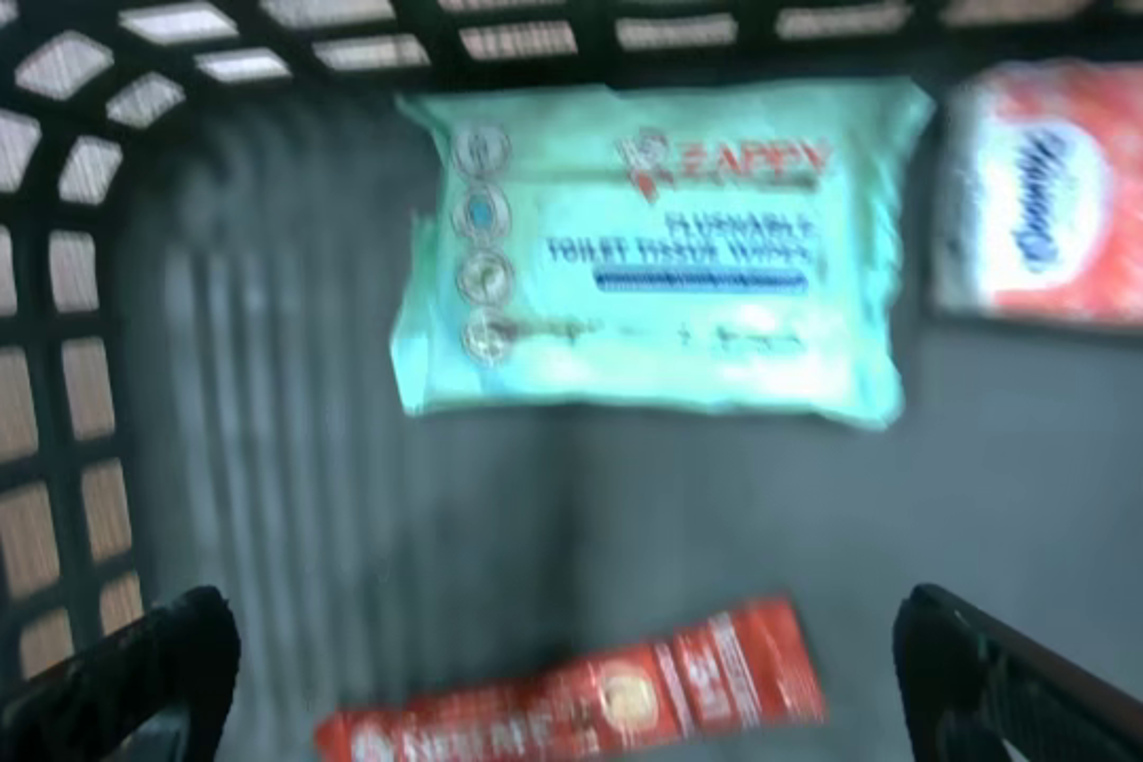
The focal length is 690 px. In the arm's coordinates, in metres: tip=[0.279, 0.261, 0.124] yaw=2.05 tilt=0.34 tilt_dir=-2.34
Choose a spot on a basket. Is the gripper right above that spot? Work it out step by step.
Basket: pixel (1, 318)
Where the gripper would land: (611, 457)
Offset right in the image ≈ -0.155 m
Offset up in the image ≈ 0.038 m
Image right, in the arm's axes = (cos(yaw), sin(yaw)) = (cos(2.05), sin(2.05)) = (-0.461, 0.887)
Image up, in the arm's axes = (-sin(yaw), cos(yaw)) = (-0.887, -0.461)
Move = offset right × image right + offset up × image up = -0.155 × (-0.461, 0.887) + 0.038 × (-0.887, -0.461) = (0.038, -0.155) m
Goal = tip + move = (0.279, 0.261) + (0.038, -0.155) = (0.317, 0.106) m
Distance to move = √(0.038² + (-0.155)²) = 0.160 m
Lined up (within 0.02 m)? 0.160 ≥ 0.02, so no
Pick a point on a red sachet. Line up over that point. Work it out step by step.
Red sachet: pixel (595, 688)
Where the gripper would land: (611, 457)
Offset right in the image ≈ -0.003 m
Offset up in the image ≈ -0.068 m
Image right, in the arm's axes = (cos(yaw), sin(yaw)) = (cos(2.05), sin(2.05)) = (-0.461, 0.887)
Image up, in the arm's axes = (-sin(yaw), cos(yaw)) = (-0.887, -0.461)
Move = offset right × image right + offset up × image up = -0.003 × (-0.461, 0.887) + (-0.068) × (-0.887, -0.461) = (0.062, 0.029) m
Goal = tip + move = (0.279, 0.261) + (0.062, 0.029) = (0.341, 0.290) m
Distance to move = √(0.062² + 0.029²) = 0.068 m
Already lined up (within 0.02 m)? 0.068 ≥ 0.02, so no
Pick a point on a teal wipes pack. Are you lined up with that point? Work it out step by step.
Teal wipes pack: pixel (646, 242)
Where the gripper would land: (611, 457)
Offset right in the image ≈ 0.008 m
Offset up in the image ≈ 0.058 m
Image right, in the arm's axes = (cos(yaw), sin(yaw)) = (cos(2.05), sin(2.05)) = (-0.461, 0.887)
Image up, in the arm's axes = (-sin(yaw), cos(yaw)) = (-0.887, -0.461)
Move = offset right × image right + offset up × image up = 0.008 × (-0.461, 0.887) + 0.058 × (-0.887, -0.461) = (-0.055, -0.020) m
Goal = tip + move = (0.279, 0.261) + (-0.055, -0.020) = (0.224, 0.241) m
Distance to move = √((-0.055)² + (-0.020)²) = 0.059 m
Lined up (within 0.02 m)? 0.059 ≥ 0.02, so no
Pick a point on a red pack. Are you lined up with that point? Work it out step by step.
Red pack: pixel (1091, 191)
Where the gripper would land: (611, 457)
Offset right in the image ≈ 0.104 m
Offset up in the image ≈ 0.069 m
Image right, in the arm's axes = (cos(yaw), sin(yaw)) = (cos(2.05), sin(2.05)) = (-0.461, 0.887)
Image up, in the arm's axes = (-sin(yaw), cos(yaw)) = (-0.887, -0.461)
Move = offset right × image right + offset up × image up = 0.104 × (-0.461, 0.887) + 0.069 × (-0.887, -0.461) = (-0.109, 0.060) m
Goal = tip + move = (0.279, 0.261) + (-0.109, 0.060) = (0.170, 0.321) m
Distance to move = √((-0.109)² + 0.060²) = 0.124 m
Lined up (within 0.02 m)? 0.124 ≥ 0.02, so no
